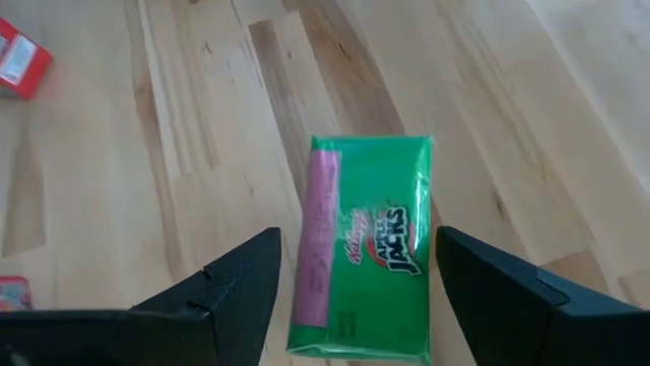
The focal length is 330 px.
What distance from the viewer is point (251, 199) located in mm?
234

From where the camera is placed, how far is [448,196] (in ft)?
0.741

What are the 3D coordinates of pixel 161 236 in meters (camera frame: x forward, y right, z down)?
(0.231, -0.119, 0.037)

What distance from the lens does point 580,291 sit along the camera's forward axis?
2.45 inches

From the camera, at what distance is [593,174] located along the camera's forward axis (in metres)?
0.224

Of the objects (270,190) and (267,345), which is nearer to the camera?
(267,345)

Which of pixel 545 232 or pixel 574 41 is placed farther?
pixel 574 41

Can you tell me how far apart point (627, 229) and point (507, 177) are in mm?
80

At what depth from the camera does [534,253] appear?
21.2cm

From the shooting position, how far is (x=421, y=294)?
0.097m

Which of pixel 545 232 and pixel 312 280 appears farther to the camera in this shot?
pixel 545 232

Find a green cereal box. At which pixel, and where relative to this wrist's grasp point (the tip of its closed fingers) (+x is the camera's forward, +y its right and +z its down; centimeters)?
(363, 248), offset (-0.9, -0.1, 0.1)

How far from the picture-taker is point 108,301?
8.67 inches

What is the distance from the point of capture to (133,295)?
220mm

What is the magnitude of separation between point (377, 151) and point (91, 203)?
0.234m

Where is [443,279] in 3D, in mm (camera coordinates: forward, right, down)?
(101, 34, 29)

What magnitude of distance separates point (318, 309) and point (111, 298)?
7.68 inches

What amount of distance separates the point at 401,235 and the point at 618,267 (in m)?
0.196
